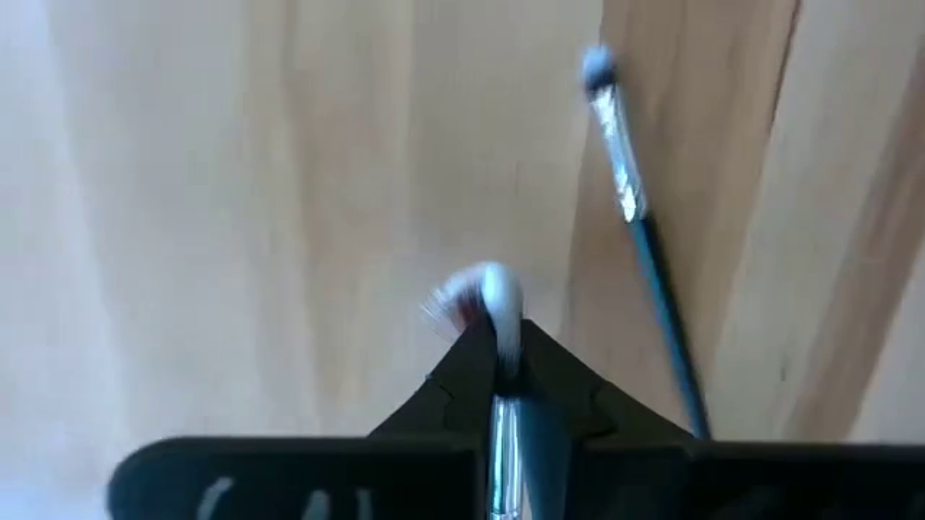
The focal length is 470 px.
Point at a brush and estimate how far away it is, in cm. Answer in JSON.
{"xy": [599, 65], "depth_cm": 10.7}
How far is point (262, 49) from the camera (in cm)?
11.0
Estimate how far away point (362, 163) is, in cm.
11.7
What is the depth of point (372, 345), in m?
0.132
